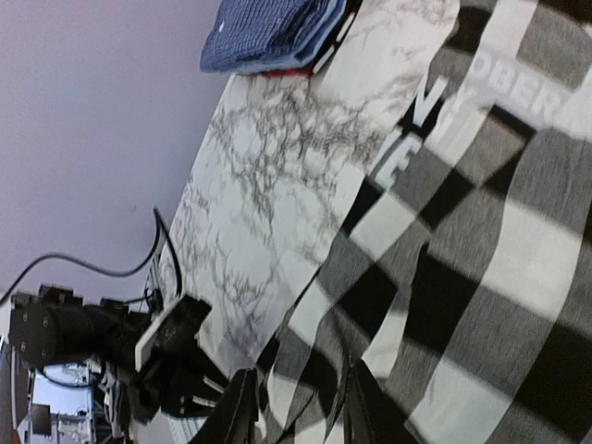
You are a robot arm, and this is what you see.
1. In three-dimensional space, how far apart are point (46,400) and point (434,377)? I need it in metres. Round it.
4.00 metres
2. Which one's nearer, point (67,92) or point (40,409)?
point (67,92)
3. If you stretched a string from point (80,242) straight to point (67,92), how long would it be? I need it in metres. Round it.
0.33 metres
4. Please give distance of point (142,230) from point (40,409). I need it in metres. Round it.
3.35 metres
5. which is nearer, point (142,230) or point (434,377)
point (434,377)
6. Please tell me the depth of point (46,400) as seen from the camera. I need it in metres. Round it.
2.39 metres
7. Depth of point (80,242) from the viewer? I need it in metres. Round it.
0.62 metres
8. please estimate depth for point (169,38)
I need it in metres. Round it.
0.54 metres
